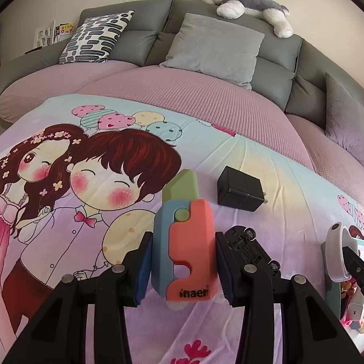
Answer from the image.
What distance is the cartoon bedsheet at pixel (42, 223) from the camera at? [mm]
135 mm
Quick one: pixel (268, 64) nearer the lens than pixel (53, 256)? (yes/no)
no
Give the depth of pixel (254, 64) relative to the camera. [mm]
602 mm
